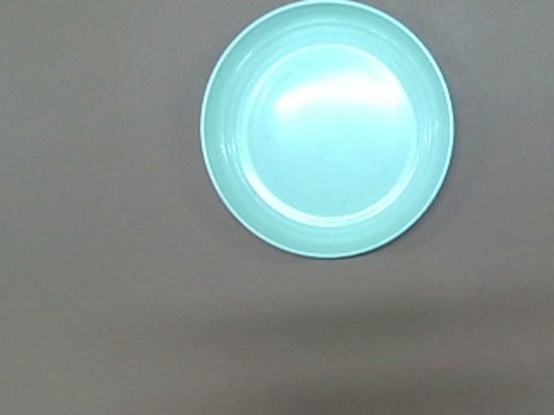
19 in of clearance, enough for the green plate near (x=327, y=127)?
yes
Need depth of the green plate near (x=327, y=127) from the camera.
0.534 m
